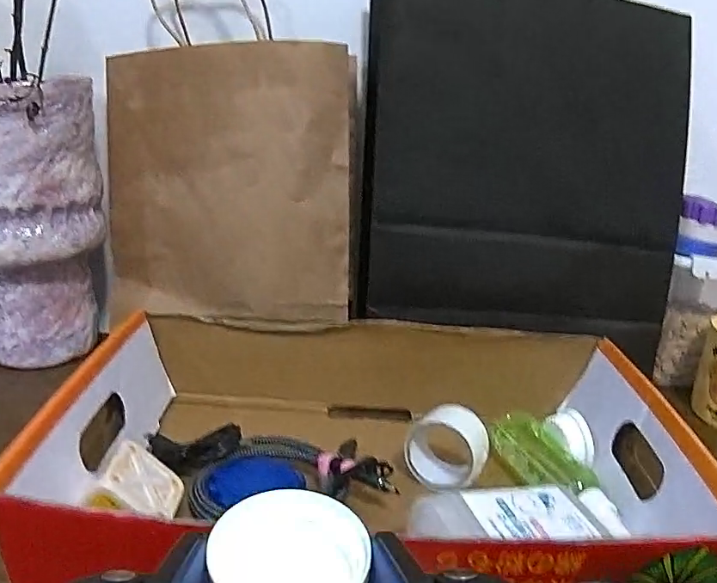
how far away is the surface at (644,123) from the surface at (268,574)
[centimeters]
46.1
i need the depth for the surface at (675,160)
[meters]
0.468
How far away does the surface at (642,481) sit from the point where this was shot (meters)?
0.324
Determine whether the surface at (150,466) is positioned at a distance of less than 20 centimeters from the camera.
No
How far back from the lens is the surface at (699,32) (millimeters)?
550
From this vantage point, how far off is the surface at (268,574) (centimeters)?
12.5
